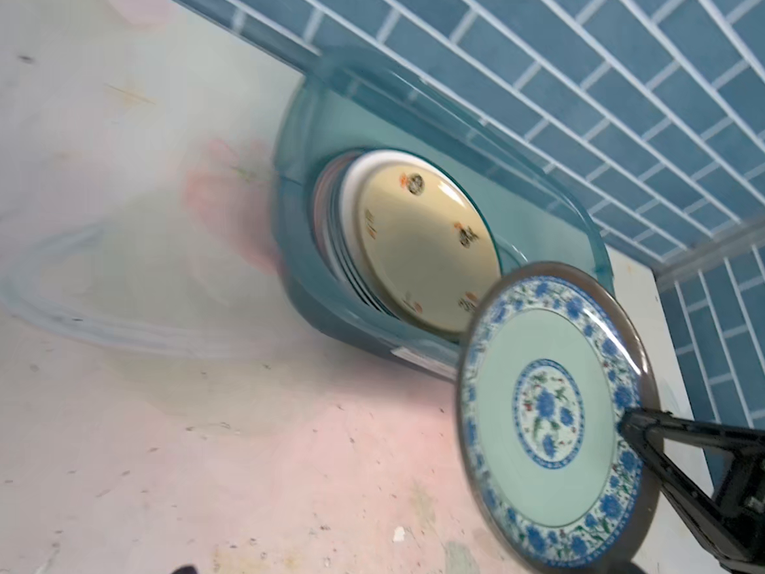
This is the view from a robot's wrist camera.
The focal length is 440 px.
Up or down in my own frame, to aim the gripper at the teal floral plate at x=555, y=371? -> down
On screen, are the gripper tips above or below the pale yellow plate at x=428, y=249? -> below
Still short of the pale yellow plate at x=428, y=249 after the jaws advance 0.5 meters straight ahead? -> no
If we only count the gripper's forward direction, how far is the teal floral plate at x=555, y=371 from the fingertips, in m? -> 0.148
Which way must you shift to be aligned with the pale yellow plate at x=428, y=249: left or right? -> right
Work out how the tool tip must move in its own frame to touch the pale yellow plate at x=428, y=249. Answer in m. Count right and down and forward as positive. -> 0.022, 0.037, 0.314
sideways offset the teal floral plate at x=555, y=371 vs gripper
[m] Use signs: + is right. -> 0.086
